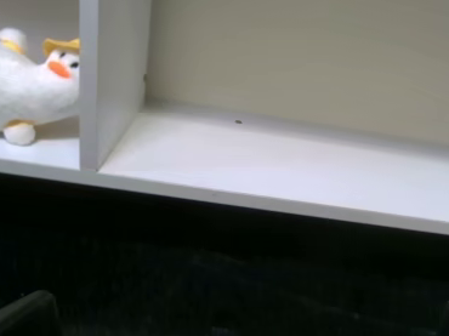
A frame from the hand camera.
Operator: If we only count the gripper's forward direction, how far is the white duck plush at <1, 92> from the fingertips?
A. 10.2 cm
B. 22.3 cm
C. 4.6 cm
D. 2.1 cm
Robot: B. 22.3 cm
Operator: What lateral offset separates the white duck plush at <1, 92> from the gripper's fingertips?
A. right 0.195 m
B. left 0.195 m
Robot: B. left 0.195 m
